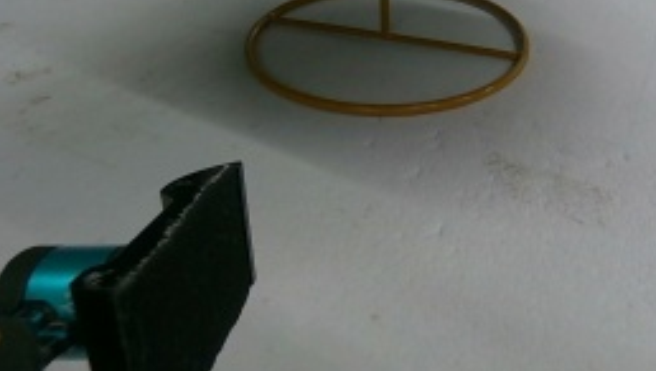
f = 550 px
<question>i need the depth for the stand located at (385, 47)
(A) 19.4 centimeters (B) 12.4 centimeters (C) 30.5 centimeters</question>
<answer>C</answer>
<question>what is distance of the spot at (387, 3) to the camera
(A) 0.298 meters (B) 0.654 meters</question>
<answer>A</answer>
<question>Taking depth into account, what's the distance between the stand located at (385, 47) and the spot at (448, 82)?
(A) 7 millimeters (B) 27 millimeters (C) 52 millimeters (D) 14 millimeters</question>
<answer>C</answer>
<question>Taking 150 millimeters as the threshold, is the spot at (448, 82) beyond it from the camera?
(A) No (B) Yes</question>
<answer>B</answer>
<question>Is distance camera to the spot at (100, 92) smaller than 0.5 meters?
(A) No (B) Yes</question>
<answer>B</answer>
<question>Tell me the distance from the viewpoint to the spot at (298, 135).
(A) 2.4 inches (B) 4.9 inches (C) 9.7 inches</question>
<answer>C</answer>
